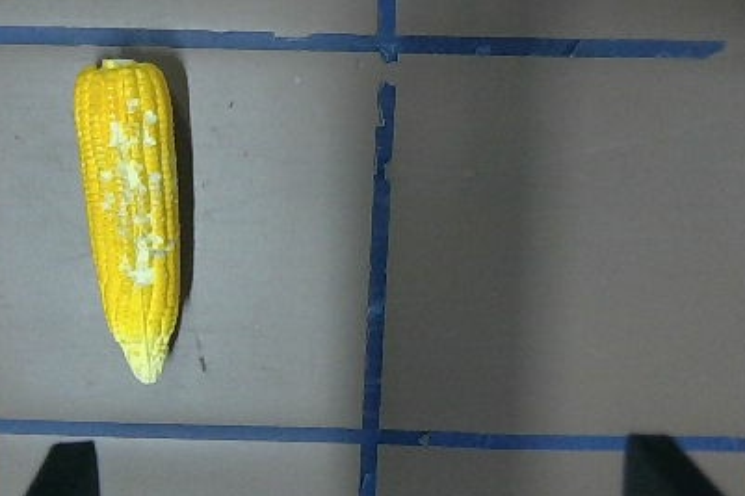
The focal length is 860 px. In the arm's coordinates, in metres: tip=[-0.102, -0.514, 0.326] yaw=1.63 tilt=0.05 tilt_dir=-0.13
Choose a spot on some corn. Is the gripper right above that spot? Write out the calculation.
Corn: pixel (123, 101)
Where the gripper would land: (318, 158)
Offset right in the picture ≈ -0.099 m
Offset up in the picture ≈ 0.039 m
Picture right, in the arm's axes = (cos(yaw), sin(yaw)) = (cos(1.63), sin(1.63)) = (-0.059, 0.998)
Picture up, in the arm's axes = (-sin(yaw), cos(yaw)) = (-0.998, -0.059)
Move = offset right · picture right + offset up · picture up = -0.099 · (-0.059, 0.998) + 0.039 · (-0.998, -0.059) = (-0.033, -0.101) m
New position = tip + move = (-0.102, -0.514) + (-0.033, -0.101) = (-0.135, -0.615) m
Length of the move = √((-0.033)² + (-0.101)²) = 0.106 m
Lined up (within 0.02 m)? 0.106 ≥ 0.02, so no
